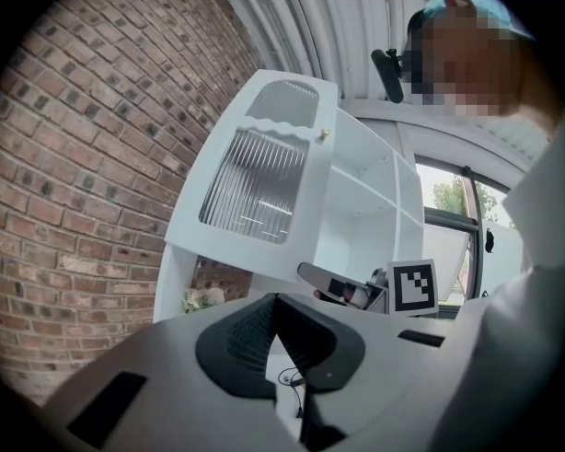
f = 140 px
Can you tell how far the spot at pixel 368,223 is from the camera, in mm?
586
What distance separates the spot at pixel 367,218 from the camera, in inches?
23
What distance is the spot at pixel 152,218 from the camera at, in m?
0.37
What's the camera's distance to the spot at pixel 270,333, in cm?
9
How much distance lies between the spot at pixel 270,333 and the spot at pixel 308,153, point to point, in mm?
365
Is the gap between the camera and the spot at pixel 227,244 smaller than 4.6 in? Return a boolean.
False
